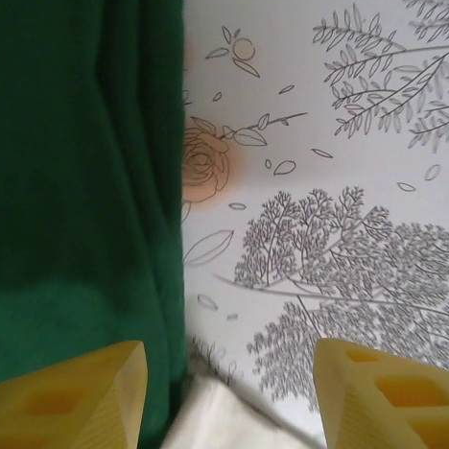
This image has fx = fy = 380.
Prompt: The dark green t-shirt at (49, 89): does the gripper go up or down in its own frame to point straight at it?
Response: Go up.

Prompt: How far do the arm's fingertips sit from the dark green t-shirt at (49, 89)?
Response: 0.086 m in a straight line.

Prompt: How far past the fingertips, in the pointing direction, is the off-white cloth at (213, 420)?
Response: Roughly 0.027 m ahead of the tips.

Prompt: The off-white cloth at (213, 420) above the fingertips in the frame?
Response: No.

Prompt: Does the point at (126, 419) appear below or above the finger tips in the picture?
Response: The point at (126, 419) appears below the finger tips in the picture.

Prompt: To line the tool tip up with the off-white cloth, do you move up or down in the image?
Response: Down from the camera's view.

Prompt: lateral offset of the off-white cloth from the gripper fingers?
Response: Close to 0.006 m to the left.

